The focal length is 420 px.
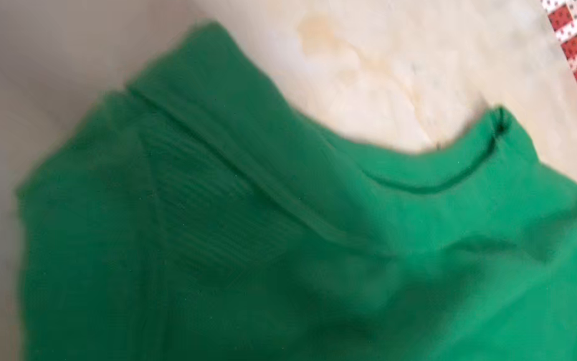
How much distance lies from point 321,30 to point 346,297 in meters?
0.092

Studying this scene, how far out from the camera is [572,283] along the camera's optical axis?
0.733ft

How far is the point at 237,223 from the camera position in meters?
0.122

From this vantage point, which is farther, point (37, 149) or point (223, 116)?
point (223, 116)

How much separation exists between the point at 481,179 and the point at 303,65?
0.341 feet

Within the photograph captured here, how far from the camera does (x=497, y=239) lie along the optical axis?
0.630 ft

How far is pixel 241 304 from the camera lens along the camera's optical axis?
4.61 inches

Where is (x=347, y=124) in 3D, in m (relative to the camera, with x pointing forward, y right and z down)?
(0.160, 0.023, -0.019)

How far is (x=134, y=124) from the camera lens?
11.8cm

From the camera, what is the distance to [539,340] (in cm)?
19.0

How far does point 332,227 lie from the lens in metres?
0.139

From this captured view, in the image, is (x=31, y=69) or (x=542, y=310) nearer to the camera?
(x=31, y=69)

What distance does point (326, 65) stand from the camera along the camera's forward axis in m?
0.162

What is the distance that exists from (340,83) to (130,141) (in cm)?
7.9

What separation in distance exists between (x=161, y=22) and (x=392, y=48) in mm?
98

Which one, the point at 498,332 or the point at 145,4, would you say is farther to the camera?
the point at 498,332

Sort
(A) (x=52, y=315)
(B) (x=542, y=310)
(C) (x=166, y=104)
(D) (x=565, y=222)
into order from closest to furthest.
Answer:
(A) (x=52, y=315), (C) (x=166, y=104), (B) (x=542, y=310), (D) (x=565, y=222)

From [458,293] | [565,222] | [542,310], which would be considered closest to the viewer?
[458,293]

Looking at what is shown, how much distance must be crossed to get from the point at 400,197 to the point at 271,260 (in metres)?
0.062

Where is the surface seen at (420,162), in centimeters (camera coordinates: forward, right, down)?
(17.8, 5.8, -0.8)

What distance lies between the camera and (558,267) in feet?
0.665

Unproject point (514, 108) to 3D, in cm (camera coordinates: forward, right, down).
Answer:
(24.6, 14.1, -4.3)

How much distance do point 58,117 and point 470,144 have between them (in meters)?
0.169
